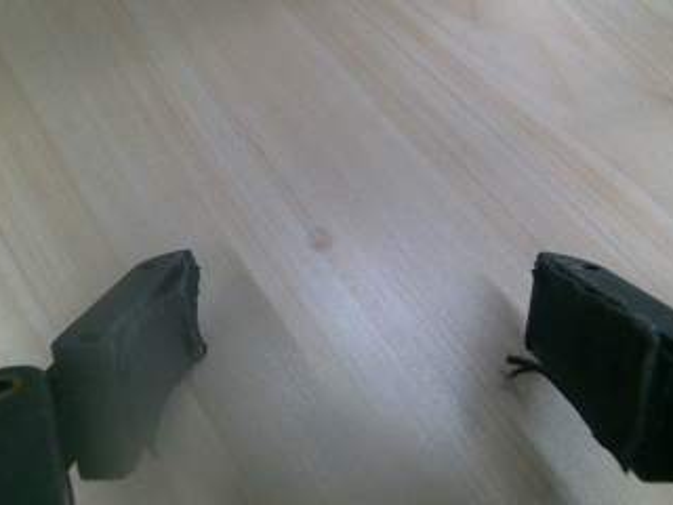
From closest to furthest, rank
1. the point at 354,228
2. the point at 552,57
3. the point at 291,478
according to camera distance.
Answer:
the point at 291,478 < the point at 354,228 < the point at 552,57

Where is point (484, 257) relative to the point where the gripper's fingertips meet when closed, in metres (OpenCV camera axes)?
(0.031, -0.005, 0.003)

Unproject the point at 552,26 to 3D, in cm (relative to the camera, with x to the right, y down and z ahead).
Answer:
(7.0, -7.3, 14.9)

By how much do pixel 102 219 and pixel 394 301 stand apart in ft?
0.249

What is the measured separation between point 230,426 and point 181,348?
0.083ft

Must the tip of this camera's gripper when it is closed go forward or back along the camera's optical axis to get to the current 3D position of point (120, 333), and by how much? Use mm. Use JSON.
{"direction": "back", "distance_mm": 50}

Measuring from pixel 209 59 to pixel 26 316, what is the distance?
0.087 meters

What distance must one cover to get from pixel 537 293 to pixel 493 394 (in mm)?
28

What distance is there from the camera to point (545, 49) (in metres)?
0.145

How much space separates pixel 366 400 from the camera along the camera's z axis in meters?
0.100

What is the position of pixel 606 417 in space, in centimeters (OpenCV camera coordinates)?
(4.2, 2.6, 7.2)

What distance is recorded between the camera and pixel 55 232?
11.2cm

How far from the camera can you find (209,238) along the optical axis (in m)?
0.113

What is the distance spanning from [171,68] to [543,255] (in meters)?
0.115

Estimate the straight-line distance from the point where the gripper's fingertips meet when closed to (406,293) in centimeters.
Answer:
1.2

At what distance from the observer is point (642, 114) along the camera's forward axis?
13.6cm

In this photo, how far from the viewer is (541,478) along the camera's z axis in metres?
0.096

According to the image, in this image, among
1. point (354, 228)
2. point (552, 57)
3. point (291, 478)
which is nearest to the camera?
point (291, 478)

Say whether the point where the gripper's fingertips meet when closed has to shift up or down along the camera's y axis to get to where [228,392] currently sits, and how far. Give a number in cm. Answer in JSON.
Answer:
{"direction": "down", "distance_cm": 2.4}

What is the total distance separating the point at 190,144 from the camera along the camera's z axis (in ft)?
0.407

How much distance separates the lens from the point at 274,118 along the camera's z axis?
5.07 inches

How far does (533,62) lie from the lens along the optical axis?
14.2cm

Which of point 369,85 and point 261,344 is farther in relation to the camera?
point 369,85

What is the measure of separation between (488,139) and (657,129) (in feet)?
0.166

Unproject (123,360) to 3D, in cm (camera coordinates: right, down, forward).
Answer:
(-3.0, 1.5, 6.3)

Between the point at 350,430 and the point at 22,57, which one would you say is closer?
the point at 350,430
